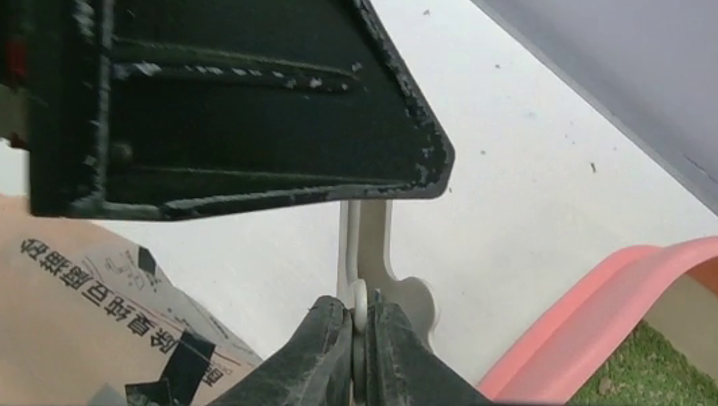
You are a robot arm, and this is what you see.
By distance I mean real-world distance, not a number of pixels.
Between the spot at pixel x=223, y=153 and the spot at pixel x=147, y=345, what's the distance? -> 0.188 m
How much is the distance from the spot at pixel x=344, y=126 to the spot at pixel x=208, y=70? -> 0.030 m
What's the distance from my viewpoint to the spot at pixel x=336, y=61? -> 0.115 m
Measured from the camera, is the spot at pixel x=208, y=70 farther than the spot at pixel x=147, y=345? -> no
Which is nearer to us in this shot, the spot at pixel x=344, y=126 or the spot at pixel x=475, y=60? -> the spot at pixel x=344, y=126
i need the depth for the spot at pixel x=315, y=68 -> 0.113 m
How far away does the spot at pixel x=223, y=153 sit from the point where this was shot? -> 0.109 m
